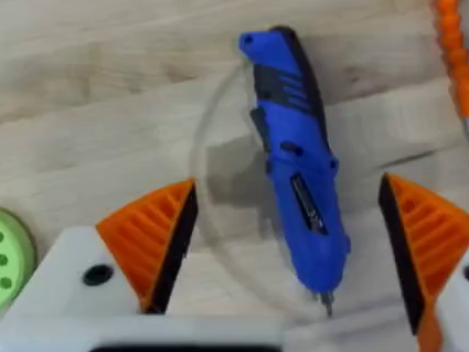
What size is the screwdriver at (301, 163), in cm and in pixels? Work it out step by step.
True size ≈ 20.5 cm
Opposite edges: (266, 30), (334, 289)
Apparent size = √((334 − 266)² + (289 − 30)²) = 268 px
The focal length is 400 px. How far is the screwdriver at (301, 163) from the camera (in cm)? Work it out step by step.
Depth = focal length × true size / apparent size = 400 × 20.5 / 268 = 30.6 cm
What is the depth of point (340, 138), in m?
0.34
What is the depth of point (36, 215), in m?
0.34
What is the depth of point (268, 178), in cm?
34.2
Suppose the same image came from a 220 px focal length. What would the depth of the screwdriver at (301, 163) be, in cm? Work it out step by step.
Depth = focal length × true size / apparent size = 220 × 20.5 / 268 = 16.8 cm
